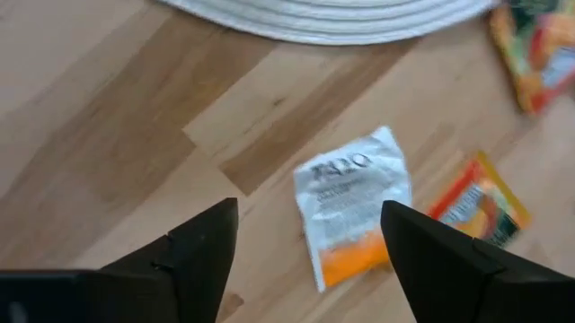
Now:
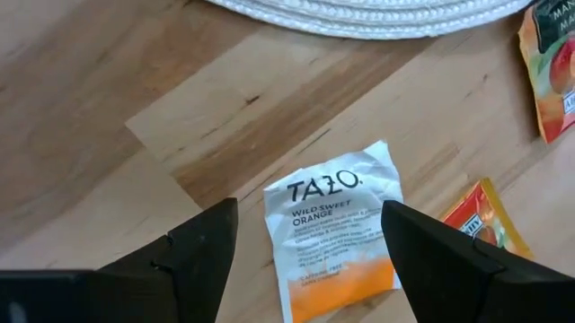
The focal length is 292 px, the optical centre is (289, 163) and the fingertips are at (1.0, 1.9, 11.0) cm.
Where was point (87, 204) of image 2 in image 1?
[157, 195]
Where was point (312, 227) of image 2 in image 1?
[334, 202]
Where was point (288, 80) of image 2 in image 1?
[305, 83]
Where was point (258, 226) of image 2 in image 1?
[290, 204]
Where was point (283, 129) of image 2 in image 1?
[304, 123]
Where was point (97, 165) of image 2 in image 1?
[163, 164]
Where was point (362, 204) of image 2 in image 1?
[374, 180]
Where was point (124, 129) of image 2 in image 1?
[182, 134]
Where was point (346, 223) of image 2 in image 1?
[362, 198]
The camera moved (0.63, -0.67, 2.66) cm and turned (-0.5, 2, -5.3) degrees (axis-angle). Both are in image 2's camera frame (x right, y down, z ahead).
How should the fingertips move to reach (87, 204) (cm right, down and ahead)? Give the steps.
Same point in image 1: (157, 195)
Lens distortion: small
Corrected for the turn = (157, 195) rotated by (0.5, -2, 5.3) degrees = (142, 180)
Shift in x = 142 - 87 = 55 px
Pixels from centre = 142 - 289 = -147 px
Depth = (focal length * move right - pixels from centre * move ahead) / shift = (292 * 0.63 - (-147) * 2.66) / 55 = (183.96 - (-391.02)) / 55 = 574.98 / 55 = 10.5 cm
Right of the camera = (x - centre x) * depth / focal length = (87 - 289) * 10.5 / 292 = -7.3 cm
Down from the camera = (y - centre y) * depth / focal length = (204 - 163) * 10.5 / 292 = 1.5 cm
From the fingertips = (right, down, depth) - fingertips = (-7.3, 1.5, 10.5) - (1.0, 1.9, 11.0) = (-8.3, -0.4, -0.5) cm
Between the fingers? no
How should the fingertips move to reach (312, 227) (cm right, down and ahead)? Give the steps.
Same point in image 1: (334, 202)
Lens distortion: small
Corrected for the turn = (334, 202) rotated by (0.5, -2, 5.3) degrees = (320, 203)
Shift in y = 203 - 227 = -24 px
Pixels from centre = 203 - 163 = 40 px
Depth = (focal length * move down - pixels from centre * move ahead) / shift = (292 * (-0.67) - 40 * 2.66) / (-24) = (-195.64 - 106.4) / (-24) = -302.04 / (-24) = 12.6 cm
Right of the camera = (x - centre x) * depth / focal length = (312 - 289) * 12.6 / 292 = 1.0 cm
Down from the camera = (y - centre y) * depth / focal length = (227 - 163) * 12.6 / 292 = 2.8 cm
From the fingertips = (right, down, depth) - fingertips = (1.0, 2.8, 12.6) - (1.0, 1.9, 11.0) = (0.0, 0.9, 1.6) cm
Between the fingers? maybe
